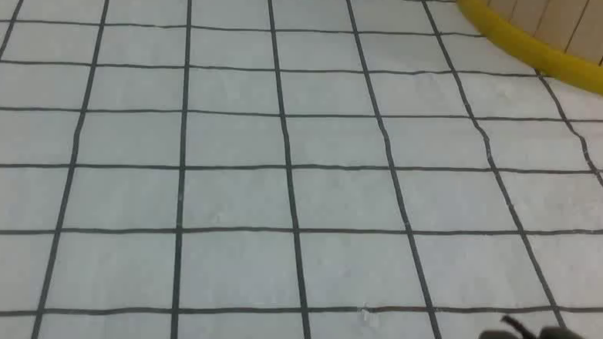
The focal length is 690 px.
camera depth of point column 29, row 114 = 32.2 centimetres
estimated 3D distance, point column 557, row 109 to point column 29, row 114 = 26.4 centimetres
depth at point column 107, row 290 = 25.2 centimetres
larger camera distance point column 169, row 299 or point column 222, row 72 = Point column 222, row 72
point column 557, row 109 distance from lens = 37.3 centimetres
point column 473, row 337 depth (from camera) = 25.8 centimetres
point column 254, row 191 camera range = 30.1 centimetres
point column 254, row 191 / point column 107, row 290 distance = 7.9 centimetres
